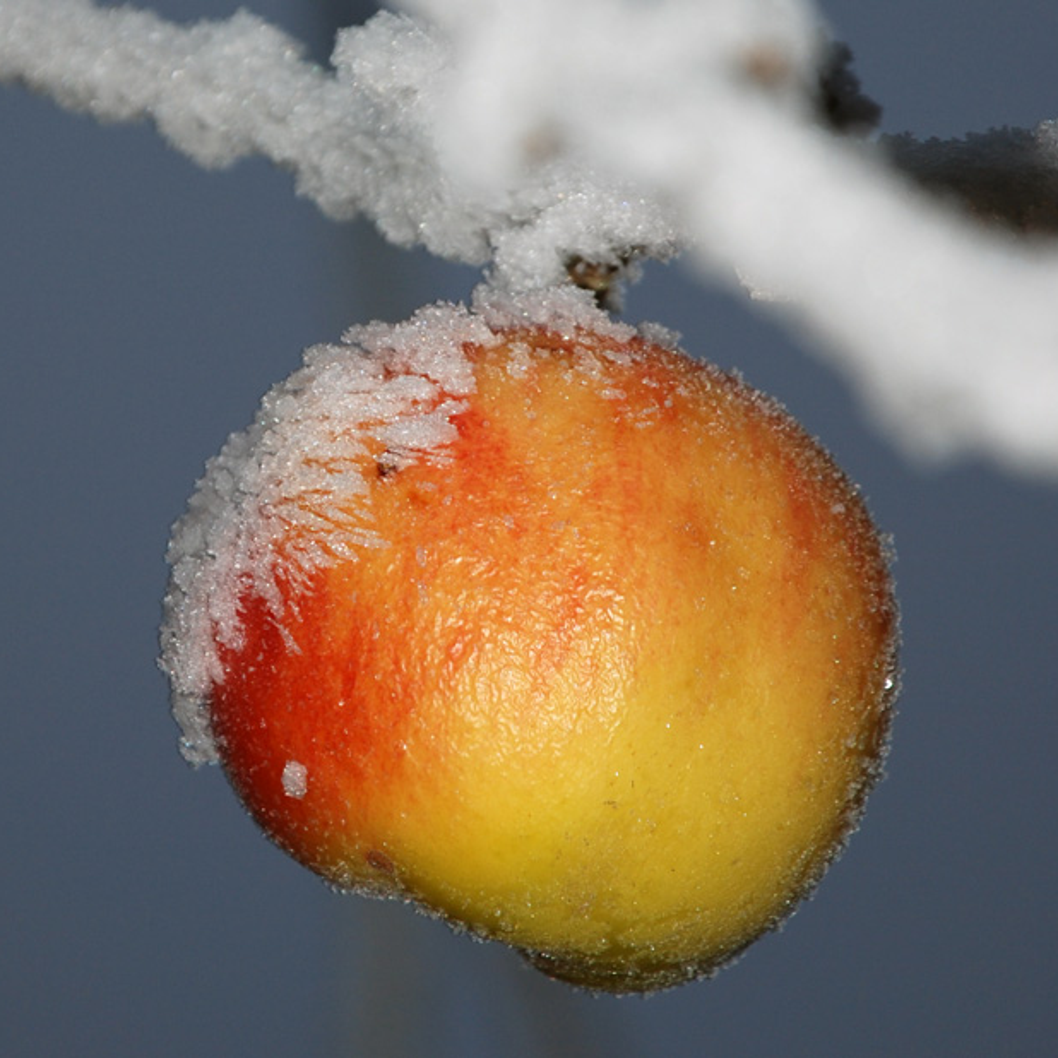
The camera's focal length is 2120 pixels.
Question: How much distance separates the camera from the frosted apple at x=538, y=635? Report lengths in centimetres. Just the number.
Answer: 17.7

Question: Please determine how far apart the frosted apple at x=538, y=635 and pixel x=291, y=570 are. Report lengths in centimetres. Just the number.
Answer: 2.3

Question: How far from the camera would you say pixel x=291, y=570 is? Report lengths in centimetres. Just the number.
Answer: 18.5

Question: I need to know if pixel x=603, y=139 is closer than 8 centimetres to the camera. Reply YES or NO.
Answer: NO

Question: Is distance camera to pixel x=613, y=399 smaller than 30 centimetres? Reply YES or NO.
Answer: YES

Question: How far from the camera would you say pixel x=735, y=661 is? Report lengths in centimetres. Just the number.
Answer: 18.0

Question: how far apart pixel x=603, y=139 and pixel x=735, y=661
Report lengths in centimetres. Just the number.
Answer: 4.5

